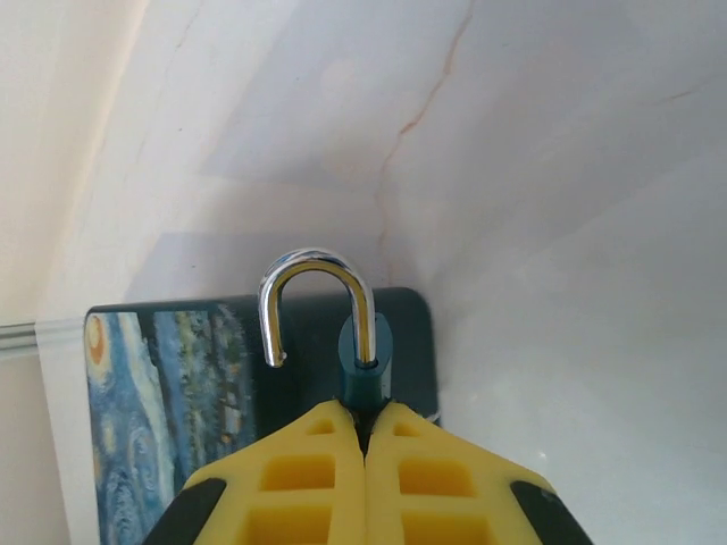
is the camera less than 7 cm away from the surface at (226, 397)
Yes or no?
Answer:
No.
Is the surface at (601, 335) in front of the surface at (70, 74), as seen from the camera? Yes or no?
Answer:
Yes.
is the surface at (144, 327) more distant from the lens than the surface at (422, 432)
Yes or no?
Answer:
Yes.
